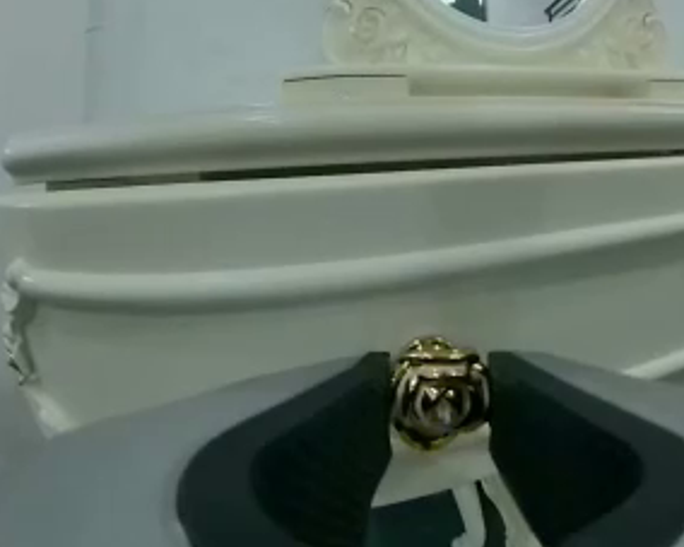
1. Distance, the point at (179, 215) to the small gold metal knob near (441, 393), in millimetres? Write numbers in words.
One hundred four millimetres.
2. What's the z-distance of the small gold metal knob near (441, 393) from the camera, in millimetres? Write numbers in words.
One hundred ten millimetres.
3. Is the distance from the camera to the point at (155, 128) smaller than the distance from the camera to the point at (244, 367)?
No.
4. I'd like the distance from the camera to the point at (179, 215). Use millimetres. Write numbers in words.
One hundred twenty-seven millimetres.
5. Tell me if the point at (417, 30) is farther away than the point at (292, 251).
Yes.
